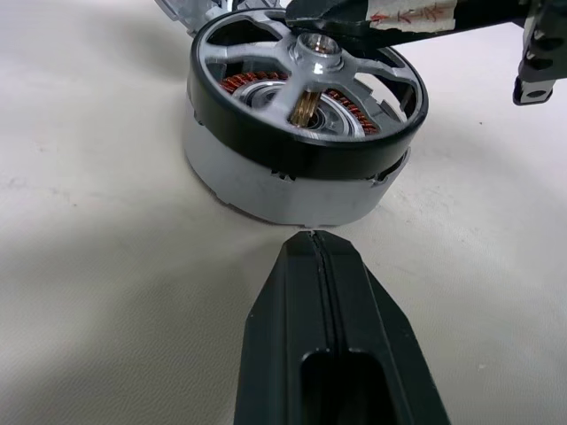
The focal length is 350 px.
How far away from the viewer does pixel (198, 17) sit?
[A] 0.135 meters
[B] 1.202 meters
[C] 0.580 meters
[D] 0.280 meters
[A] 0.135 meters
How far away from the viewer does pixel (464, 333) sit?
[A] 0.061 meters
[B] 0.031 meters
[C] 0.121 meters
[C] 0.121 meters
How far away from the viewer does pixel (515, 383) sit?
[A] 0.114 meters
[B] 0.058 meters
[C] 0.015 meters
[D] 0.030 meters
[A] 0.114 meters
